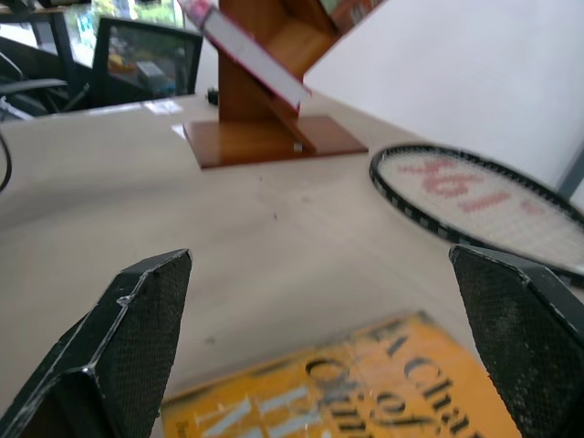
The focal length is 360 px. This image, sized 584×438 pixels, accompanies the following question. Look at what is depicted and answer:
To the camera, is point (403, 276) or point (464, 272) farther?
point (403, 276)

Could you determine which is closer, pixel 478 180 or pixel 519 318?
pixel 519 318

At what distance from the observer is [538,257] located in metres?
0.423

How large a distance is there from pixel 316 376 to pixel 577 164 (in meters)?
0.747

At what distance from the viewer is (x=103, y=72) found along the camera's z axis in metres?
1.229

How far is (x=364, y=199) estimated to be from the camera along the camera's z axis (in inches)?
19.94

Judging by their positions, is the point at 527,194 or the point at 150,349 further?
the point at 527,194

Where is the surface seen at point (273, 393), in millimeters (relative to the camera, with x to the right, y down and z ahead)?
(-11, 123, 249)

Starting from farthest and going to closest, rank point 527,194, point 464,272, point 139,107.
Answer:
point 139,107 → point 527,194 → point 464,272

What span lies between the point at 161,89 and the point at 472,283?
1.246 meters

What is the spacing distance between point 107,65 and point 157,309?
1.402 metres

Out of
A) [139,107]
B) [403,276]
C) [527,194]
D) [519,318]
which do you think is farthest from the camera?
[139,107]

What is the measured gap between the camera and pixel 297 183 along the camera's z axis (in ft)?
1.717

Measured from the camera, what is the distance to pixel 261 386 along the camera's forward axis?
0.829 ft

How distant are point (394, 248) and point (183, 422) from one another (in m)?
0.294

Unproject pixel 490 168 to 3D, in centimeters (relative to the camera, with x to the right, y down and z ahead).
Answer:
(34.5, -8.5, 60.6)

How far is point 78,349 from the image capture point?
5.9 centimetres

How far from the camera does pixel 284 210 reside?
46.7 cm

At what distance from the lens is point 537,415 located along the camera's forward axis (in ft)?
0.219

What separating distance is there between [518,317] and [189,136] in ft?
1.957

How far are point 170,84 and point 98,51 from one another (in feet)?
1.027

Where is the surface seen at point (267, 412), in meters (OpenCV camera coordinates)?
(-0.014, 0.131, 0.239)

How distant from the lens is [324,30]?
520mm
